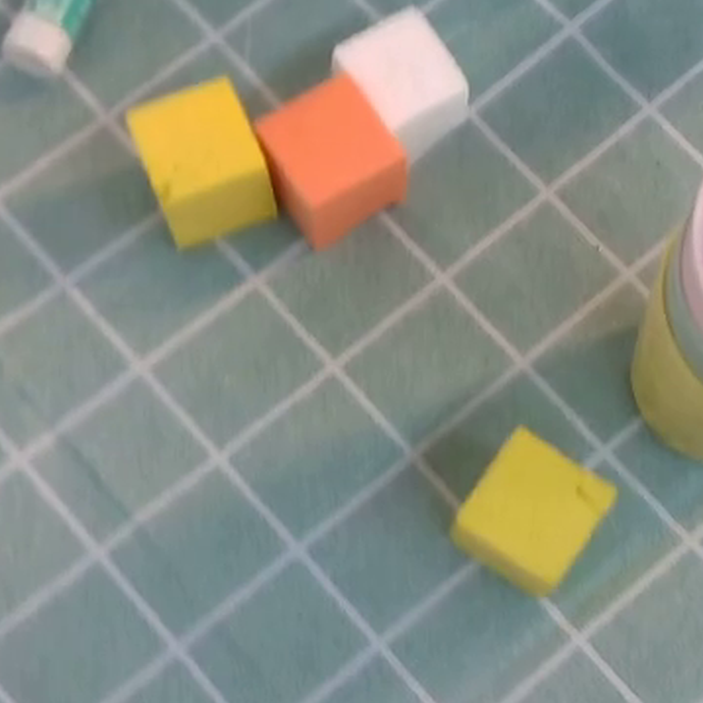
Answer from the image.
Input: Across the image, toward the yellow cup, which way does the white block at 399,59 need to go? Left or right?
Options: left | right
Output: right
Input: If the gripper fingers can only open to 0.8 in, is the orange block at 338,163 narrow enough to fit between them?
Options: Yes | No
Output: No
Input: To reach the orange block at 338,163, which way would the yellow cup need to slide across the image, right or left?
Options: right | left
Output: left
